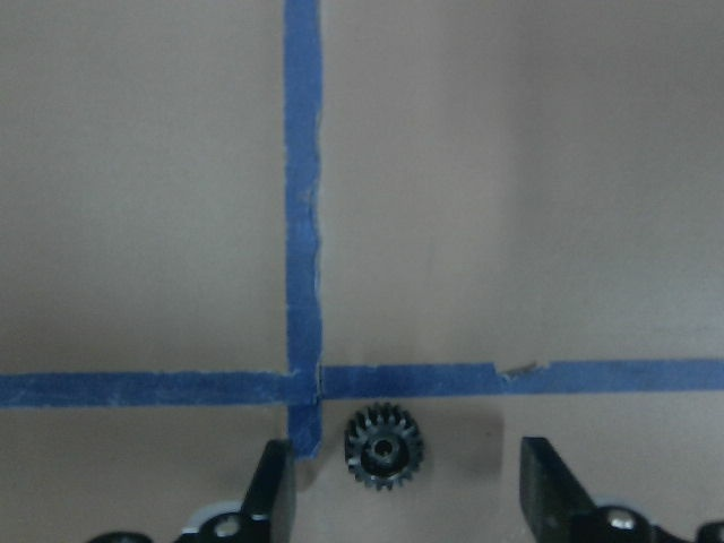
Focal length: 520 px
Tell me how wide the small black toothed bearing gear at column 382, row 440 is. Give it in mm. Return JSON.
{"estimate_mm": 24}
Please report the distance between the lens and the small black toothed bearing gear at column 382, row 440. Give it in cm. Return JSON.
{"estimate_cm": 16.0}
